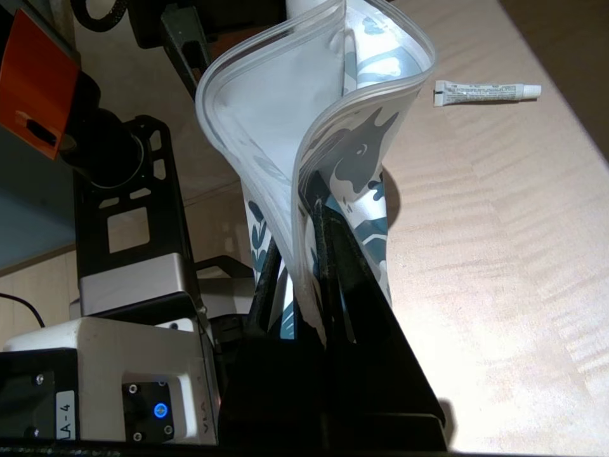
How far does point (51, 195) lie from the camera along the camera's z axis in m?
1.024

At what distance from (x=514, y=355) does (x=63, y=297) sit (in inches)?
50.61

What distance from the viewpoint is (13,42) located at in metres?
0.345

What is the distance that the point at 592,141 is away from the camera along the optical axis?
30.7 cm

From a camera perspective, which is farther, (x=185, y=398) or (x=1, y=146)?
(x=1, y=146)

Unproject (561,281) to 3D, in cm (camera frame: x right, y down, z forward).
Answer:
(16.8, 3.5, 28.0)

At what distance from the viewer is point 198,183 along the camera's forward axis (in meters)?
1.240

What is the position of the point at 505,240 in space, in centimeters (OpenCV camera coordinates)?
(13.9, 0.9, 29.4)

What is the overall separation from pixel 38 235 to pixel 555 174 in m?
1.258

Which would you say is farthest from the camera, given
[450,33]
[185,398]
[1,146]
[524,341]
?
[1,146]

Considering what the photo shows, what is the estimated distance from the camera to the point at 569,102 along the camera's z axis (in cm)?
31.9

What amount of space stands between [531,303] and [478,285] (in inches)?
1.30

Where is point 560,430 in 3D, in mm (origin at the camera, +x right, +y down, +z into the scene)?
(152, 120, 253)

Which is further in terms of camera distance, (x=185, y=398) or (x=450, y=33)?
(x=185, y=398)

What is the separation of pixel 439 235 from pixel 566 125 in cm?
12.5

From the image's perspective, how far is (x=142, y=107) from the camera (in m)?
1.376

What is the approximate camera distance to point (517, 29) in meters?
0.346

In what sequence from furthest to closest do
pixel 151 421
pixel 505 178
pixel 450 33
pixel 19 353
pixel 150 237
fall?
pixel 150 237 > pixel 151 421 > pixel 450 33 > pixel 505 178 > pixel 19 353

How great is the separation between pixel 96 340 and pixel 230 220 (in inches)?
36.07

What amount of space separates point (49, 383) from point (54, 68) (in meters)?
0.313

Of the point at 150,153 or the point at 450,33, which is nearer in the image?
the point at 450,33

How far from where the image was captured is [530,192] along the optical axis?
30.2 centimetres

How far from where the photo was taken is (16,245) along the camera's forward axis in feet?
3.777
